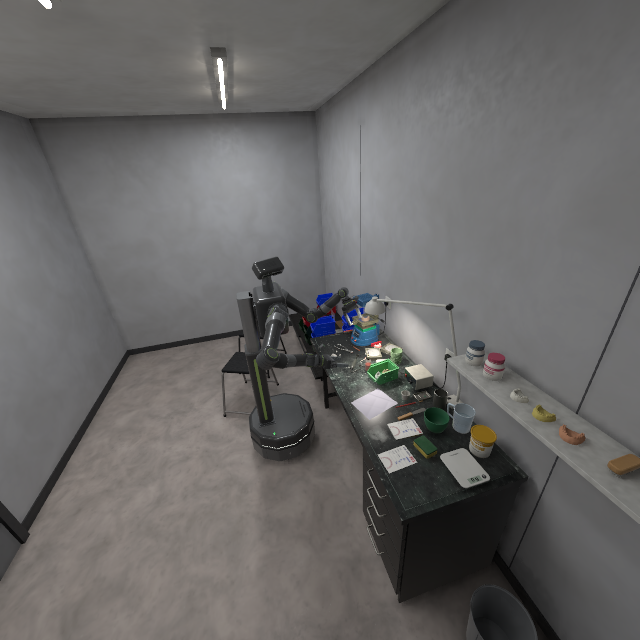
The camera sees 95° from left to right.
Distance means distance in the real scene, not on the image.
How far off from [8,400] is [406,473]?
8.418 ft

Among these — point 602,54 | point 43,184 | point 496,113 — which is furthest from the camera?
point 43,184

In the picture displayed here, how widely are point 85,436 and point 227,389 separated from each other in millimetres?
1261

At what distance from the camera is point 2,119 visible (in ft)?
7.777

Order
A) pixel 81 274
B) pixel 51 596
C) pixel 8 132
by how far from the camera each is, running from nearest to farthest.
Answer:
pixel 51 596, pixel 8 132, pixel 81 274

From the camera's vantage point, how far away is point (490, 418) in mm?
1463

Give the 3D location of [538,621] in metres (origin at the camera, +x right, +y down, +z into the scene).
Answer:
(1.029, 1.420, 1.378)

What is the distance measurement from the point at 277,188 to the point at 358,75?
156.9 centimetres

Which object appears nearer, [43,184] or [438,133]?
[438,133]

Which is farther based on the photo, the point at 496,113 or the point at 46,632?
the point at 46,632

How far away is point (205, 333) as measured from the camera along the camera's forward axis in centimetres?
401.0

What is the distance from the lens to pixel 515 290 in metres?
1.196

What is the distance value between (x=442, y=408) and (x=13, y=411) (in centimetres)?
278.6

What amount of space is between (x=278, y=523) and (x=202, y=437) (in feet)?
3.428

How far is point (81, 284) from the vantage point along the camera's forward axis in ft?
10.039

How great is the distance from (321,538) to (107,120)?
13.156 feet

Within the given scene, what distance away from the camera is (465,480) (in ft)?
4.051

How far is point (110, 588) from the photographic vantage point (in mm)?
1619

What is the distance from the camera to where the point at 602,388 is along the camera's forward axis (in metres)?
0.948

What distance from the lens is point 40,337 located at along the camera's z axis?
235.3 centimetres

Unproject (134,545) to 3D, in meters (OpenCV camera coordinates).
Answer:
(-1.145, 1.391, 1.806)

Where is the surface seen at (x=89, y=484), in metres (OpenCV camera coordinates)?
(-1.733, 1.237, 2.200)

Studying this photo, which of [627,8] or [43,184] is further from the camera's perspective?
[43,184]
